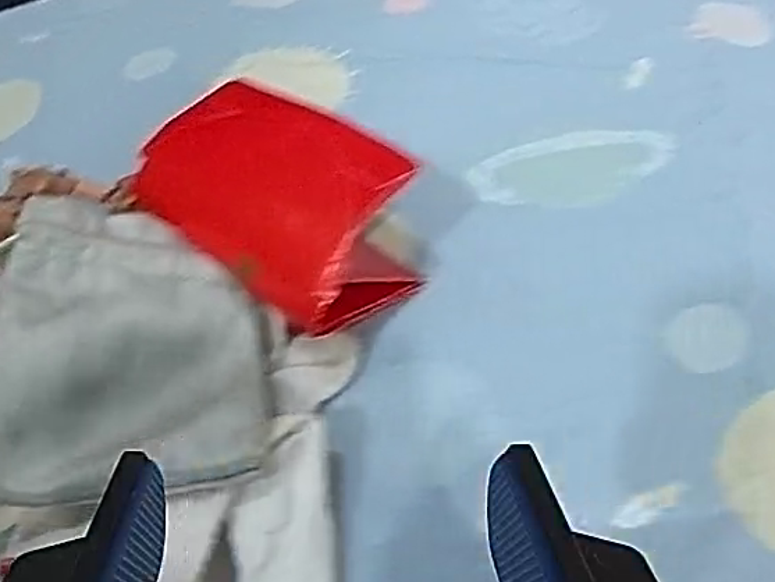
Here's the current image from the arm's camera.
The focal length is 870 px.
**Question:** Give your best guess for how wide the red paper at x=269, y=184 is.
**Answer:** 0.055 m

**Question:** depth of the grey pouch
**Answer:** 0.219 m

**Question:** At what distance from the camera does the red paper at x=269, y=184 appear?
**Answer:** 0.246 m

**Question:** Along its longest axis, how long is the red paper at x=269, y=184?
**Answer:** 0.094 m

